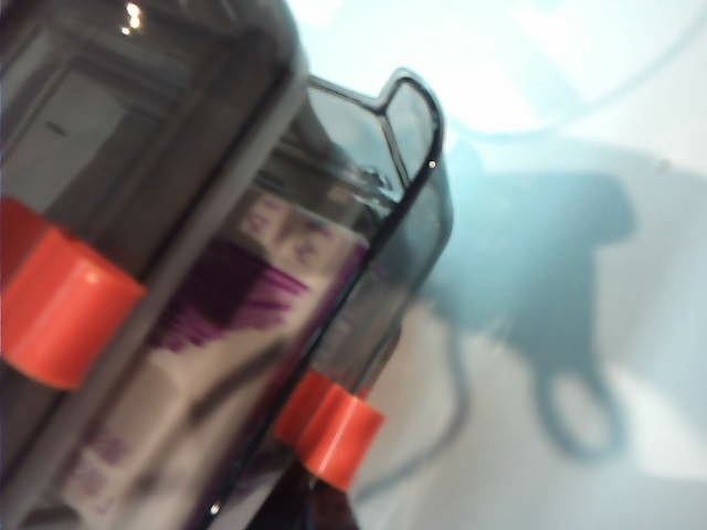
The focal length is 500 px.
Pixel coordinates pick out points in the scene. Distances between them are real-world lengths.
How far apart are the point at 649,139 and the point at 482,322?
0.294 ft

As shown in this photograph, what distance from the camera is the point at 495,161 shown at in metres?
0.19

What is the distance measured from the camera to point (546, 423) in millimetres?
160

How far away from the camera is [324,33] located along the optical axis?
23.6 centimetres

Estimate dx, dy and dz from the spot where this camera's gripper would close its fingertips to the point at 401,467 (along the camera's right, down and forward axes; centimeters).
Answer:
(2.2, 2.9, 7.2)

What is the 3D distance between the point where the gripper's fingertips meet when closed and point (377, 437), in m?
0.08

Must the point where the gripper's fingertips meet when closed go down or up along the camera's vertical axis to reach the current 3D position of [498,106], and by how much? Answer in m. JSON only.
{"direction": "up", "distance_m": 0.102}

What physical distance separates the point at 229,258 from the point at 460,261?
0.10 meters

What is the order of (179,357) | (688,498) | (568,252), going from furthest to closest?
(568,252), (688,498), (179,357)

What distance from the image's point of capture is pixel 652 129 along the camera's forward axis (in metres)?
0.18

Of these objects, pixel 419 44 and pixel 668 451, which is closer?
pixel 668 451

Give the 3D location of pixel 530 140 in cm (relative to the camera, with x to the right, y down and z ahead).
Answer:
(6.4, -4.8, 19.3)

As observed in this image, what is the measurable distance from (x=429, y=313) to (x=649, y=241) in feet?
0.25

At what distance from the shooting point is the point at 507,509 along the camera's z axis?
155 millimetres

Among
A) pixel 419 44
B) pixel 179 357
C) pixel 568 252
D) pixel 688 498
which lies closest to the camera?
pixel 179 357

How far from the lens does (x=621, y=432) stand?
15.4cm

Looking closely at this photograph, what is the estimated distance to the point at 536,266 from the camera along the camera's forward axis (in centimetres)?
17.7

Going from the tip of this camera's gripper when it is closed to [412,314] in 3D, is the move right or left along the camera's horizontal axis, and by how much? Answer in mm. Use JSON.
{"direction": "right", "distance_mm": 27}

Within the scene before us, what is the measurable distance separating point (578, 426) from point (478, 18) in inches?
6.65

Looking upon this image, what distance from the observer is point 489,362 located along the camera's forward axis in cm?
17.0

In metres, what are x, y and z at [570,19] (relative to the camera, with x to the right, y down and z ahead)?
(0.085, -0.101, 0.205)

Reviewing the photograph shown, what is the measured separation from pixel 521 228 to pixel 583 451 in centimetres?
7.7

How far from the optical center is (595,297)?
0.17 m

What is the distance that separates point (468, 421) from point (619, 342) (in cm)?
5.4

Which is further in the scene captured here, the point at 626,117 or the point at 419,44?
the point at 419,44

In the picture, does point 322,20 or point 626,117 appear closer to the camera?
point 626,117

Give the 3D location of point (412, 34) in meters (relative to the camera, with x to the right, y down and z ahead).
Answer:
(0.022, -0.103, 0.223)
